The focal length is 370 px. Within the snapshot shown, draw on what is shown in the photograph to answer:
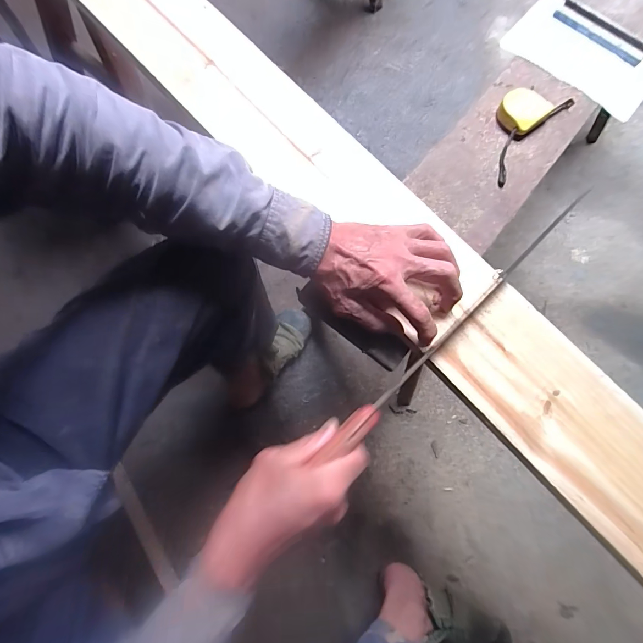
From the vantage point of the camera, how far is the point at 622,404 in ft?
1.224

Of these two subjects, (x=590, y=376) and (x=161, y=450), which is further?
(x=161, y=450)

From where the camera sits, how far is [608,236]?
984 mm

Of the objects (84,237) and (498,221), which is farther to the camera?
(84,237)

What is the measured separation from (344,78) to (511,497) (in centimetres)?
120.6

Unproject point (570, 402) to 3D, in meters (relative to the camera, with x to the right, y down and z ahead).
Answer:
(0.249, 0.081, 0.368)

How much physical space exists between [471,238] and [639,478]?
0.949 feet

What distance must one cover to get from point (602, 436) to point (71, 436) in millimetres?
519

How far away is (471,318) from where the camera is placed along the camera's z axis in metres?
0.382

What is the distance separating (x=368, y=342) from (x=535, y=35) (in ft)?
1.803

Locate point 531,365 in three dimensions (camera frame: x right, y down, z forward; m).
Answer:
(0.214, 0.045, 0.376)

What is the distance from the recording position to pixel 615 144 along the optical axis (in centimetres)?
109.9

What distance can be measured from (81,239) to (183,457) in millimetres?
580

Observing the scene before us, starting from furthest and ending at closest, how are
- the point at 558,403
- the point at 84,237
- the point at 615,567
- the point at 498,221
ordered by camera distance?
the point at 84,237, the point at 615,567, the point at 498,221, the point at 558,403

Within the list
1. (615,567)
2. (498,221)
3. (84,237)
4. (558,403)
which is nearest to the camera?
(558,403)

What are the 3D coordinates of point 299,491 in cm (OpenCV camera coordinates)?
(-1.7, 13.0, 28.1)

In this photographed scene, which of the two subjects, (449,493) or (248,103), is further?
(449,493)

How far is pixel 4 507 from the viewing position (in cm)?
29.6

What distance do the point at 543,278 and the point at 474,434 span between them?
0.452 meters

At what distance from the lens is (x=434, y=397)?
0.841 m

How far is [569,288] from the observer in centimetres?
94.5

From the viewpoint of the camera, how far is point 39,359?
356 mm

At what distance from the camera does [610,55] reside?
0.537m
